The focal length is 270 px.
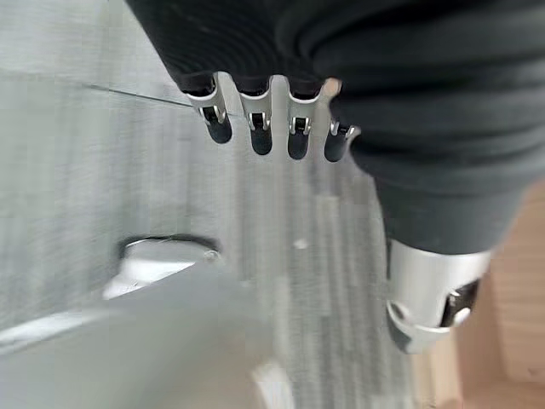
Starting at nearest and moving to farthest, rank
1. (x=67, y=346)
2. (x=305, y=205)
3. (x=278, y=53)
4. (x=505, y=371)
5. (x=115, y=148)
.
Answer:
(x=278, y=53) < (x=67, y=346) < (x=115, y=148) < (x=305, y=205) < (x=505, y=371)

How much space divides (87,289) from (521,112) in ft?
1.982

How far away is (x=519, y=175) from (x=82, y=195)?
0.623 meters

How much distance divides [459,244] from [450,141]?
2.5 cm

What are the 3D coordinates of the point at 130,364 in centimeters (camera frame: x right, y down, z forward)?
(-9.3, 9.1, 16.9)

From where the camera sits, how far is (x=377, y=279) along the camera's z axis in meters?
0.759

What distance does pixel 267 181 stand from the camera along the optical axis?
2.209 feet

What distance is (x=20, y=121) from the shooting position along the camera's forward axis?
1.614ft

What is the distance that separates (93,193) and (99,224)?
6.1 cm

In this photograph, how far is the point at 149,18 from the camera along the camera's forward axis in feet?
0.215

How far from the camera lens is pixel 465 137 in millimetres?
47

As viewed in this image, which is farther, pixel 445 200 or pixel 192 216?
pixel 192 216

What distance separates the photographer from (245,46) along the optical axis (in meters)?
0.069

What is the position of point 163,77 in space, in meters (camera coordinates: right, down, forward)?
(-0.262, -0.322, 0.615)

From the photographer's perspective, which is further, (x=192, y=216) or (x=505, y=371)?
(x=505, y=371)

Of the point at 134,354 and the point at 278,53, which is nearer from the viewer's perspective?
the point at 278,53

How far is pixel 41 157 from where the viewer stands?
1.627ft

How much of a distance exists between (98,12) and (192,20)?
76.1 cm

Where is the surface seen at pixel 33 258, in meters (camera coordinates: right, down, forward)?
(-0.425, 0.069, 0.465)

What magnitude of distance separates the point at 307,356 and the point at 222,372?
1.670ft

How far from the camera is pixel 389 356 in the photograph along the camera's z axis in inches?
28.64

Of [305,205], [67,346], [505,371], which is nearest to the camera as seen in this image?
[67,346]

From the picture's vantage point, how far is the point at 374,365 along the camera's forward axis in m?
0.702
